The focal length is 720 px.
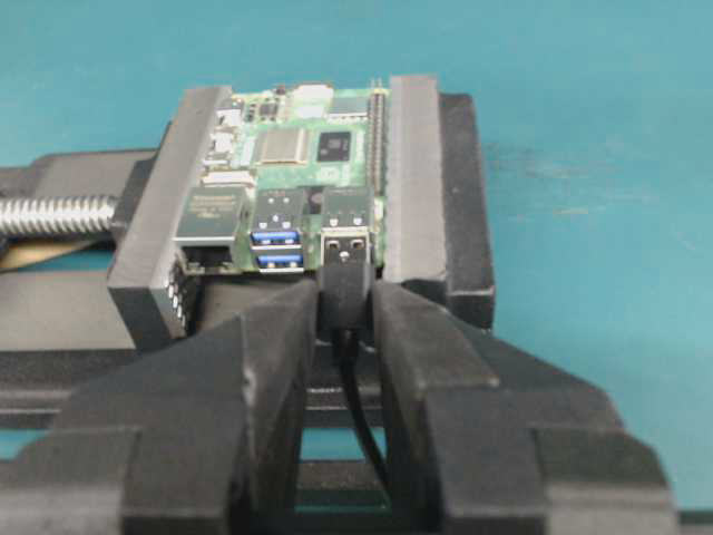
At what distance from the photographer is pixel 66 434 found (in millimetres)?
74

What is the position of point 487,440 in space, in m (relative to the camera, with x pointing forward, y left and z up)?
(0.075, -0.014, -0.017)

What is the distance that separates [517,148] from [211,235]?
0.566 ft

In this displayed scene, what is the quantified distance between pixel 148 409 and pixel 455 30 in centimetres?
35.9

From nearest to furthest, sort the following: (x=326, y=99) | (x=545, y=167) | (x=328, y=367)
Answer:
1. (x=328, y=367)
2. (x=326, y=99)
3. (x=545, y=167)

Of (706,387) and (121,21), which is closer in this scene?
(706,387)

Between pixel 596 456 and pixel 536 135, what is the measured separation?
0.266 metres

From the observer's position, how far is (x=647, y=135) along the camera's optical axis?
12.31 inches

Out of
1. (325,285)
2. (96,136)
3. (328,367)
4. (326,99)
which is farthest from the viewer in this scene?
(96,136)

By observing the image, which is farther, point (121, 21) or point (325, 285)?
point (121, 21)

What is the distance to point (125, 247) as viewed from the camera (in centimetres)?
20.3

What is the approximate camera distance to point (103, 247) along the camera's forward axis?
289 mm

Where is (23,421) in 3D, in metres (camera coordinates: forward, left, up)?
(0.228, 0.104, -0.046)

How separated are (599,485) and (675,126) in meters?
0.288

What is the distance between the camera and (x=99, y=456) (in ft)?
0.231

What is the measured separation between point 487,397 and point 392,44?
0.338 meters

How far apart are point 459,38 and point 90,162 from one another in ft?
0.687

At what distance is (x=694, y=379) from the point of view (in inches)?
8.72

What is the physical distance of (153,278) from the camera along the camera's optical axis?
19.3 centimetres

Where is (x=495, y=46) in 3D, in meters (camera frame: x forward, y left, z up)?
(0.379, -0.075, 0.121)

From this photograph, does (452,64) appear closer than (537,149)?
No

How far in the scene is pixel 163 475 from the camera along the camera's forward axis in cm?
6.9

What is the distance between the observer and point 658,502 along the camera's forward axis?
0.066 meters
